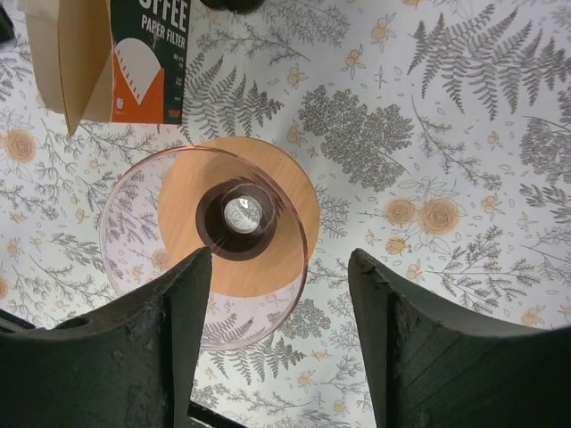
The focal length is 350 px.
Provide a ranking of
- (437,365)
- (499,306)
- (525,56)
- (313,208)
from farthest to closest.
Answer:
(499,306) → (525,56) → (313,208) → (437,365)

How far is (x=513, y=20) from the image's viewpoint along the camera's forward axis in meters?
0.326

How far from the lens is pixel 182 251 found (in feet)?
0.869

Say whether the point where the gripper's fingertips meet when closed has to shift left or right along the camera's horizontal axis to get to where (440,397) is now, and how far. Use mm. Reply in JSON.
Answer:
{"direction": "right", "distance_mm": 32}

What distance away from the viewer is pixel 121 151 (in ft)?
1.331

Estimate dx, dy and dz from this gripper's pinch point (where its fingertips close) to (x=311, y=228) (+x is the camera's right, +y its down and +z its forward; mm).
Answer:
(22, -8, 98)

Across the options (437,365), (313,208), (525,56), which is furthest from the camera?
(525,56)

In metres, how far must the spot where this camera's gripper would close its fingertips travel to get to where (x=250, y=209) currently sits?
0.112

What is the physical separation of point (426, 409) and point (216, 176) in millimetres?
203

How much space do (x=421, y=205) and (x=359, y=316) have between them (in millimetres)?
281

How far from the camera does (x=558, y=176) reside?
35.1 cm

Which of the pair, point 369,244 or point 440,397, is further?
point 369,244

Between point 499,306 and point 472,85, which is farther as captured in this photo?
point 499,306

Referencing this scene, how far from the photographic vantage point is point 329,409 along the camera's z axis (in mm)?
448

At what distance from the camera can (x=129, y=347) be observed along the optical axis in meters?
0.070

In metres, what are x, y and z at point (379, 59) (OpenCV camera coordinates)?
(0.096, -0.156, 0.348)

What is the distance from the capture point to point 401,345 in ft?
0.280

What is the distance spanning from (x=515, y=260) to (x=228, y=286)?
0.313 m

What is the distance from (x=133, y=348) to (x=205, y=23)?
1.221 feet

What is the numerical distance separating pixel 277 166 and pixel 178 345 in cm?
15.8

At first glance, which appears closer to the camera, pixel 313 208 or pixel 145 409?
pixel 145 409

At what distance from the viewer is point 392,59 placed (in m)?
0.347

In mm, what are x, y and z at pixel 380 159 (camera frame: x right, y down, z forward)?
(102, -59, 370)

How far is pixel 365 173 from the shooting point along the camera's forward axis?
375 mm

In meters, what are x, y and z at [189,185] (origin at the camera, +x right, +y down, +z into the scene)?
(-0.068, -0.022, 0.252)

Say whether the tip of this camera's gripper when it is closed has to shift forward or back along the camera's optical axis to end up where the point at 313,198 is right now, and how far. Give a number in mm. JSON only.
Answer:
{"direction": "forward", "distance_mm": 93}

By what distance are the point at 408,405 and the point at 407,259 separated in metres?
0.328
